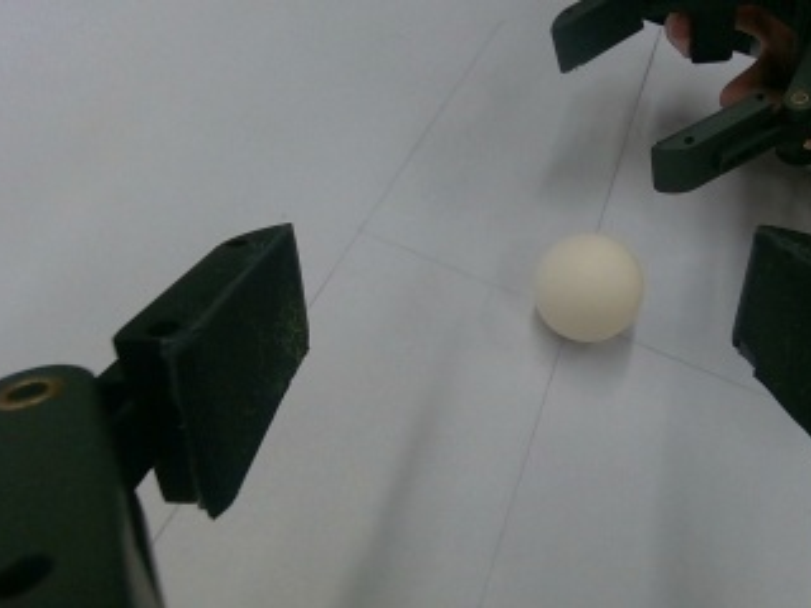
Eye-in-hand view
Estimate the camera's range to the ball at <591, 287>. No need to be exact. Maybe 19 cm.
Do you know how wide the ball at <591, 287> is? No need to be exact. My estimate is 4 cm.
